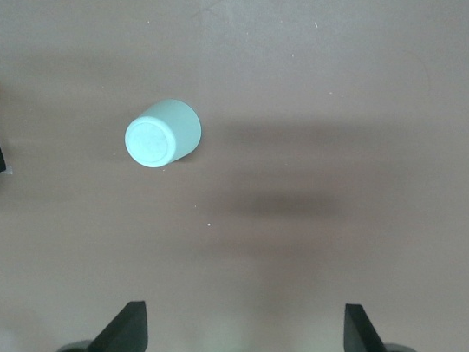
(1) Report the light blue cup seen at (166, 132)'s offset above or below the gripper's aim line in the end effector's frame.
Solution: 0.098 m up.
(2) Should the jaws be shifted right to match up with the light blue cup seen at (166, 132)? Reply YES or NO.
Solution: NO
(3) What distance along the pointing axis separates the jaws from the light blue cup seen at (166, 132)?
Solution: 0.207 m.
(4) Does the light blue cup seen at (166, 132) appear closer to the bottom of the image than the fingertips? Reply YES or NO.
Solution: NO.
